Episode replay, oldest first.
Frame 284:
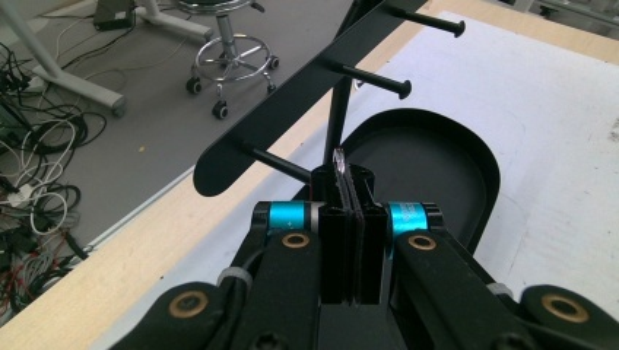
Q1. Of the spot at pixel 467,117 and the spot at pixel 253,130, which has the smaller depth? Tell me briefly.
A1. The spot at pixel 253,130, by the look of it.

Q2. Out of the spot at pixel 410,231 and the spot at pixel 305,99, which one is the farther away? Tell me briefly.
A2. The spot at pixel 305,99 is farther.

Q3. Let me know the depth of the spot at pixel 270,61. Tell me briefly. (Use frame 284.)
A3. Somewhere near 147.7 cm.

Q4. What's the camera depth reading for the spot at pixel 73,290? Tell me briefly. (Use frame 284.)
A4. Around 29.4 cm.

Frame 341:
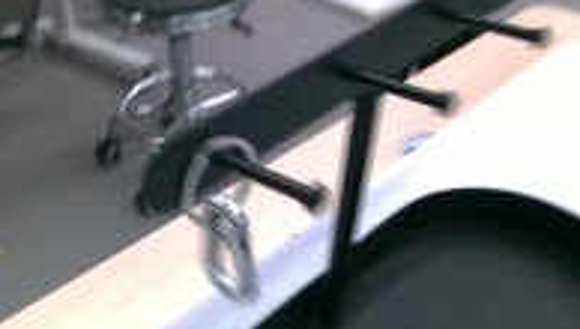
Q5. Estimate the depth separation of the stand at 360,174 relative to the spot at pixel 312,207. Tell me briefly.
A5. About 11.8 cm.

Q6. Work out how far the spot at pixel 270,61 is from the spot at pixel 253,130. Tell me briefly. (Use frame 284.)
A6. Roughly 144.9 cm.

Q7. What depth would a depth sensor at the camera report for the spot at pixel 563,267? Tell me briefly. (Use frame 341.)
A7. I'd say 41.4 cm.

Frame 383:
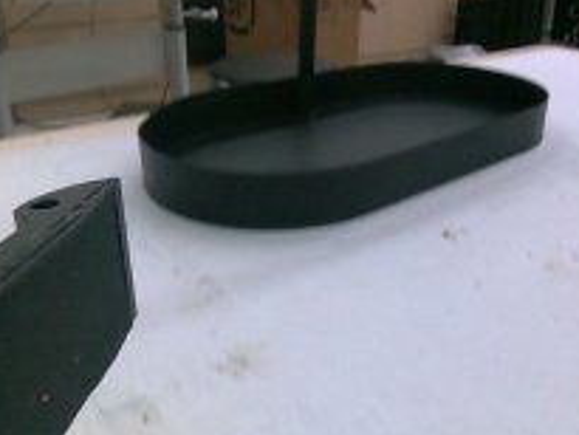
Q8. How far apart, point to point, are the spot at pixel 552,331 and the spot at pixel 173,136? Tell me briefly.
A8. I'd say 25.4 cm.

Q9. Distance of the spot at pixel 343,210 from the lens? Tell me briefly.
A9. The spot at pixel 343,210 sits about 30.2 cm away.

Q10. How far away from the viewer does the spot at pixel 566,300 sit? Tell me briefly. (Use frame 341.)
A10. About 39.4 cm.

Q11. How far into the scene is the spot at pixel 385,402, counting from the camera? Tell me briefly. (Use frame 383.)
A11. The spot at pixel 385,402 sits about 19.3 cm away.

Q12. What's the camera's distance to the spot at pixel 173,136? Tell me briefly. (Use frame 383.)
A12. It's 38.8 cm away.

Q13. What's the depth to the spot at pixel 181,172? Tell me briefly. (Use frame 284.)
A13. The camera is 120.3 cm from the spot at pixel 181,172.

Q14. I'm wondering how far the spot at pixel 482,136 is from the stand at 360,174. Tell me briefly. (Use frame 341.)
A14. Close to 26.2 cm.

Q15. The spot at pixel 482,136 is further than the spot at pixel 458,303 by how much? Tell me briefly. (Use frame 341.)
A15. Depth difference is 14.0 cm.

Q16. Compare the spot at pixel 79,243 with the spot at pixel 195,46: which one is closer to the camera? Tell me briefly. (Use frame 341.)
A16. the spot at pixel 79,243

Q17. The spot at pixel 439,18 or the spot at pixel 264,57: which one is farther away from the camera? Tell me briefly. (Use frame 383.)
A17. That's the spot at pixel 439,18.

